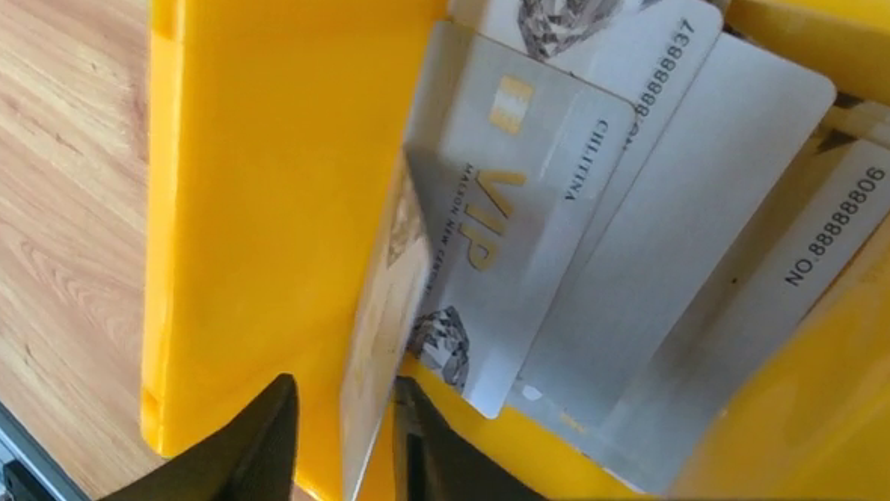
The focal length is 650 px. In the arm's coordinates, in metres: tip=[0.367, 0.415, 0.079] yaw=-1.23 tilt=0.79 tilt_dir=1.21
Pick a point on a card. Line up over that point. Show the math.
Card: pixel (518, 130)
Going straight down, the gripper lands at: (433, 339)
Error right in the image ≈ 0.021 m
Error up in the image ≈ 0.057 m
Image right, in the arm's axes = (cos(yaw), sin(yaw)) = (cos(-1.23), sin(-1.23)) = (0.334, -0.942)
Image up, in the arm's axes = (-sin(yaw), cos(yaw)) = (0.942, 0.334)
Move = error right × image right + error up × image up = 0.021 × (0.334, -0.942) + 0.057 × (0.942, 0.334) = (0.061, -0.001) m
Goal = tip + move = (0.367, 0.415) + (0.061, -0.001) = (0.428, 0.414) m
Distance to move = √(0.061² + (-0.001)²) = 0.061 m
Already lined up (within 0.02 m)? 0.061 ≥ 0.02, so no
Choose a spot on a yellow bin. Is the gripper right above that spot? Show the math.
Yellow bin: pixel (874, 417)
Going straight down, the gripper lands at: (433, 339)
Error right in the image ≈ 0.091 m
Error up in the image ≈ 0.041 m (as if seen from straight overhead; perspective puts the point's pixel below the landing spot)
Image right, in the arm's axes = (cos(yaw), sin(yaw)) = (cos(-1.23), sin(-1.23)) = (0.334, -0.942)
Image up, in the arm's axes = (-sin(yaw), cos(yaw)) = (0.942, 0.334)
Move = error right × image right + error up × image up = 0.091 × (0.334, -0.942) + 0.041 × (0.942, 0.334) = (0.069, -0.072) m
Goal = tip + move = (0.367, 0.415) + (0.069, -0.072) = (0.436, 0.343) m
Distance to move = √(0.069² + (-0.072)²) = 0.100 m
Lined up (within 0.02 m)? 0.100 ≥ 0.02, so no
